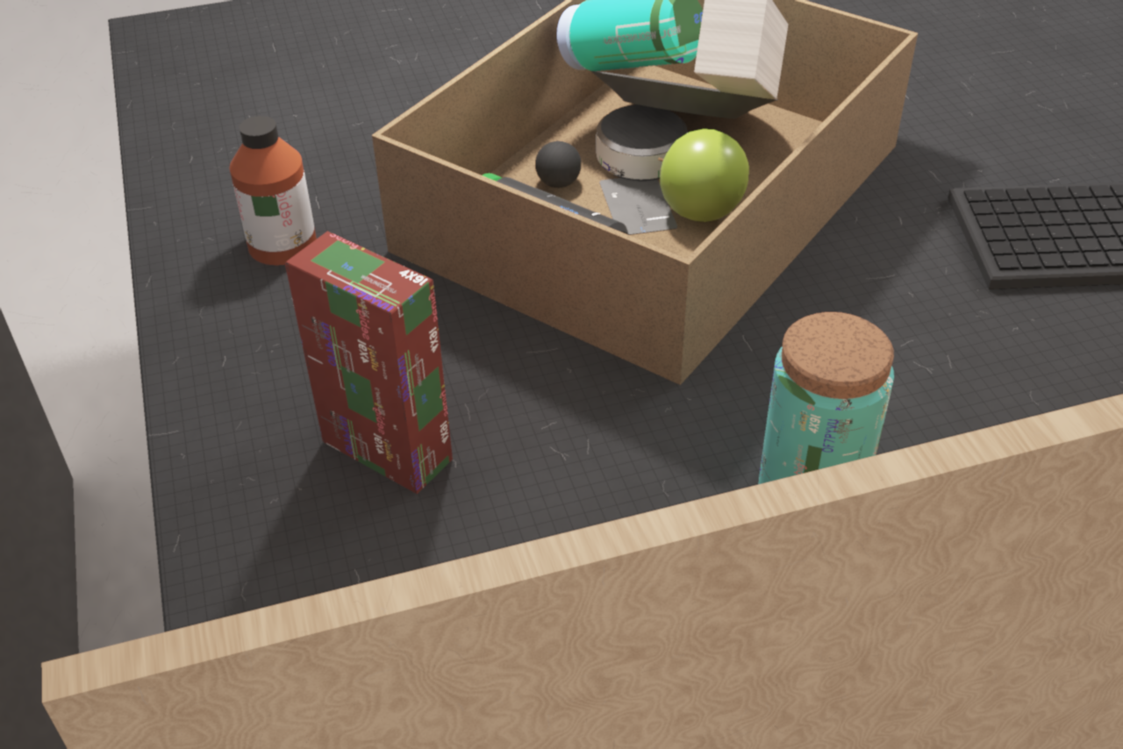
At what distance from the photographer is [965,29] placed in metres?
1.380

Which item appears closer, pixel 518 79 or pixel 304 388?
pixel 304 388

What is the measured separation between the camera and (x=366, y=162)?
3.972 ft

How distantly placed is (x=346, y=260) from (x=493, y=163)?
1.279 ft

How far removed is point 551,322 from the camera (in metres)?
1.032

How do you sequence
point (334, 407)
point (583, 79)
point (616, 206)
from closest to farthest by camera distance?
1. point (334, 407)
2. point (616, 206)
3. point (583, 79)

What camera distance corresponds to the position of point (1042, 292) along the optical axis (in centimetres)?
105.7

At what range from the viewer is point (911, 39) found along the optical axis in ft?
3.700

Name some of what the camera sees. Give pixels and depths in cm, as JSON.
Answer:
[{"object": "box", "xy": [373, 359], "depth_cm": 83.1}, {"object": "can", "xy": [637, 140], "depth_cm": 116.1}]

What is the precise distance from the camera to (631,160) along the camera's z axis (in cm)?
115.7

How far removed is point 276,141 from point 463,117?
170mm

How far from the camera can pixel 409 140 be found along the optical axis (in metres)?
1.064

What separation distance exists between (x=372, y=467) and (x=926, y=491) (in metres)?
0.445

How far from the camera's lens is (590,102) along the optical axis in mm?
1278

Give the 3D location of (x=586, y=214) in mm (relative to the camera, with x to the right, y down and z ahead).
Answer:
(20, -131, 1031)

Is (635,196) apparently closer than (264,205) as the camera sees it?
No

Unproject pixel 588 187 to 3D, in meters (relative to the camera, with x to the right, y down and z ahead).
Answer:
(0.025, -0.174, 1.171)

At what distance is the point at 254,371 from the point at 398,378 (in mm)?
222
